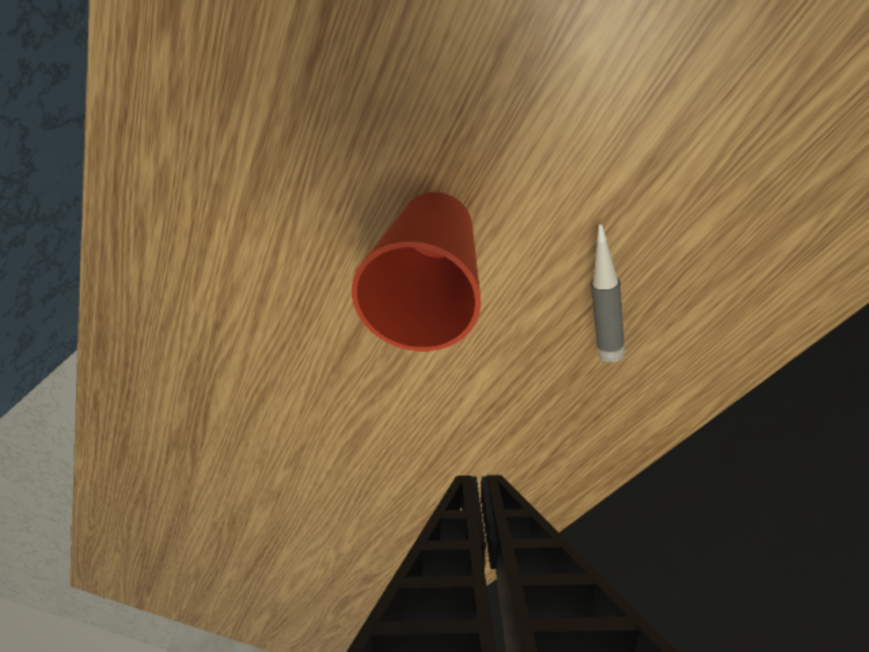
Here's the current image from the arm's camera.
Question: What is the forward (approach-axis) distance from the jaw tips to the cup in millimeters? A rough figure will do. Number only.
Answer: 217

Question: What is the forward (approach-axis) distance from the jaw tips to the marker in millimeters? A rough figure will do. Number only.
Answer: 217

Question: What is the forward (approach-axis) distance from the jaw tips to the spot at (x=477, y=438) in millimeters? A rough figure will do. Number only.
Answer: 286

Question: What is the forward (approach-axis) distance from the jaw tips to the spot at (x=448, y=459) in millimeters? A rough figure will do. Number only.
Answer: 298

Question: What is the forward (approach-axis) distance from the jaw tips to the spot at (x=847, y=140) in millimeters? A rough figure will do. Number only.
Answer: 194

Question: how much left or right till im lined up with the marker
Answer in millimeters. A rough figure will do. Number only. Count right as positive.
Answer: +107

